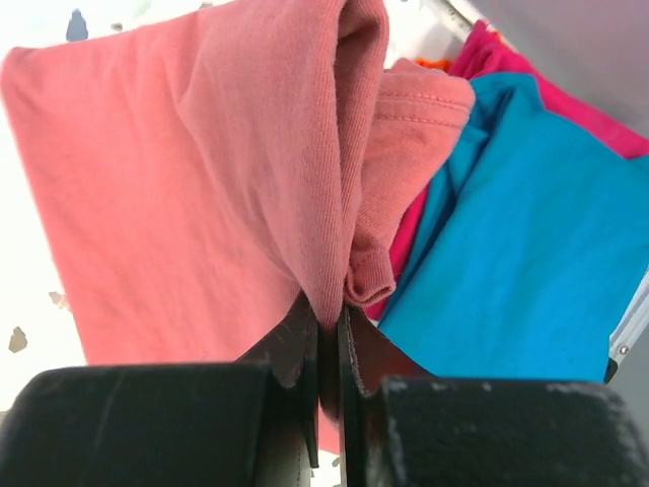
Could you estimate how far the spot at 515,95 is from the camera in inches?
About 9.3 inches from the camera.
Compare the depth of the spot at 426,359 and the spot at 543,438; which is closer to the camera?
Looks like the spot at 543,438.
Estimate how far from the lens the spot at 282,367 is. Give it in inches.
The camera is 3.0 inches from the spot at 282,367.
